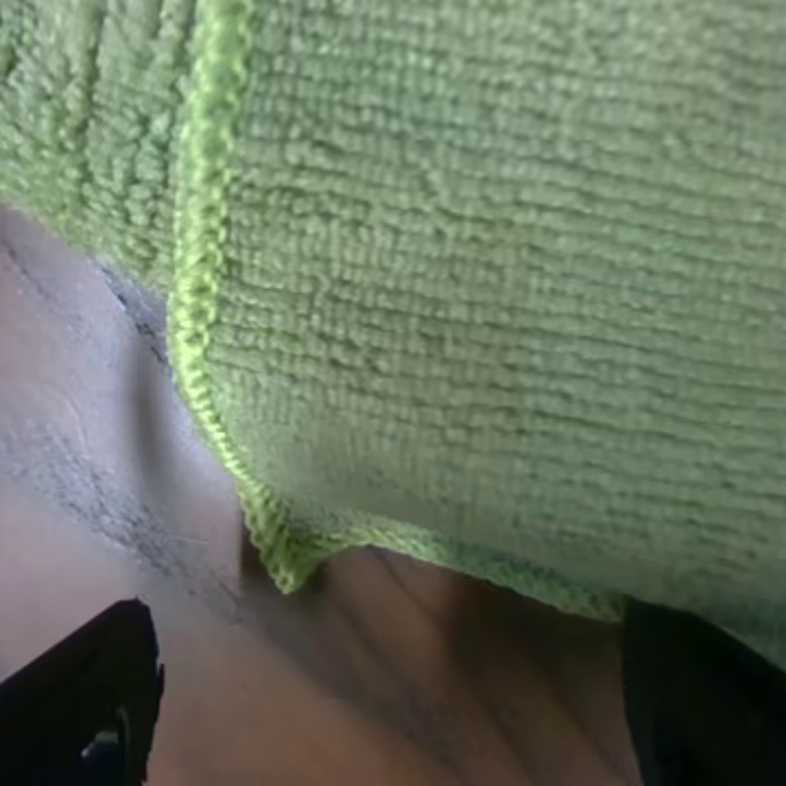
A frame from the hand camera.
The left/right gap between the gripper fingers and the cloth at (778, 372) measures 39 mm to the right.
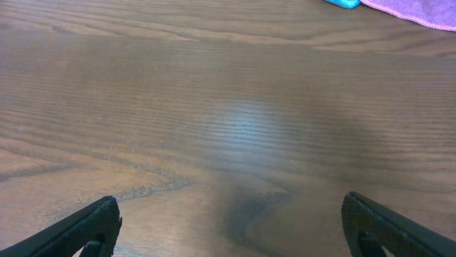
The left/right gap between the gripper fingers and the purple cloth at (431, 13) measures 259 mm to the right.
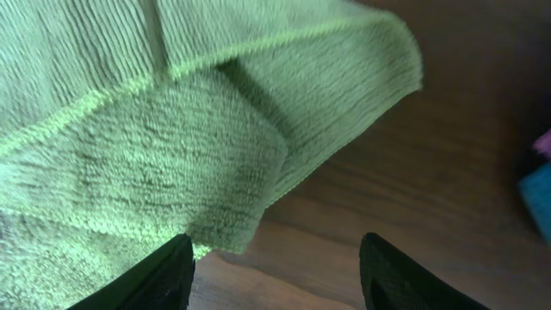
The left/right gap between the gripper fingers and the cloth at (181, 102) measures 33 mm to the left.
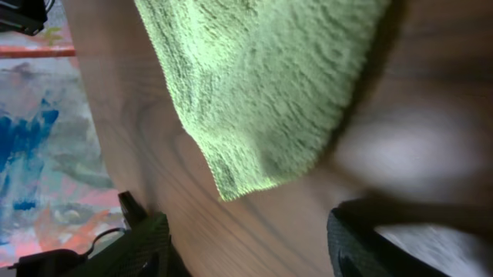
The left/right gap between the gripper fingers and the lime-green microfibre cloth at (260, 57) measures 7 mm to the right.
